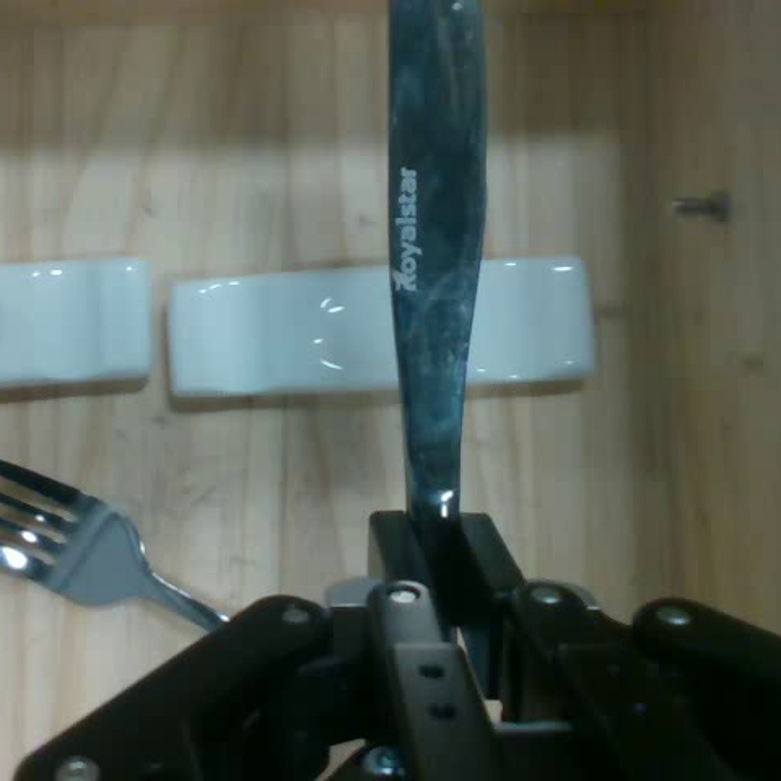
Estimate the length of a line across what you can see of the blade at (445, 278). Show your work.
Actual span ≈ 1.5 cm
Endpoints: (391, 278), (477, 278)
Apparent span = 477 - 391 = 86 px
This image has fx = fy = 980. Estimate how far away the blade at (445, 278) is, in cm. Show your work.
Distance from the camera = focal length * actual span / apparent span = 980 * 1.5 / 86 = 17.1 cm
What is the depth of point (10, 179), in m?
0.287
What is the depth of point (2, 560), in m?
0.275
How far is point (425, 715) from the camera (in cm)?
10.3
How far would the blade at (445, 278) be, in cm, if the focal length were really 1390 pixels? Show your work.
Distance from the camera = focal length * actual span / apparent span = 1390 * 1.5 / 86 = 24.2 cm
